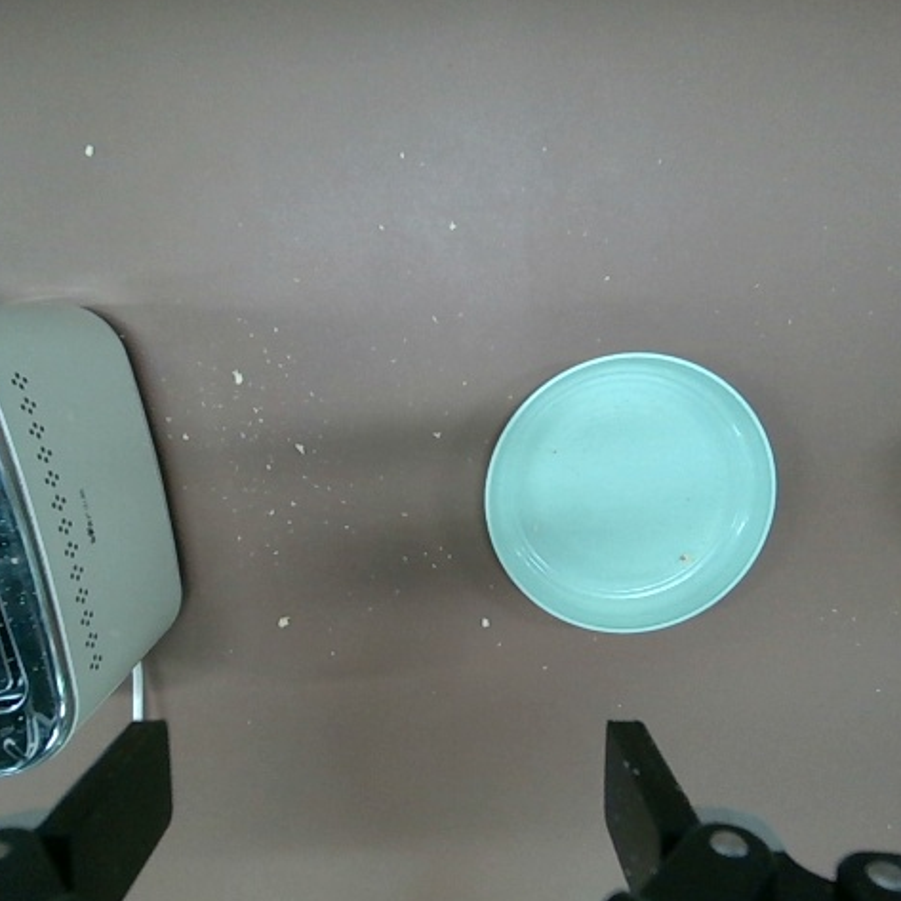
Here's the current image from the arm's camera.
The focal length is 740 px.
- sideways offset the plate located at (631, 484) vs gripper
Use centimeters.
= right: 14.8
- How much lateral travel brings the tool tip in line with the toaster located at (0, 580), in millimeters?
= left: 204
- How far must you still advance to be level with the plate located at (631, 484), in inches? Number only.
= 14.2
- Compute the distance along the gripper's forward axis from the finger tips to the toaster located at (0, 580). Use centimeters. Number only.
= 19.5
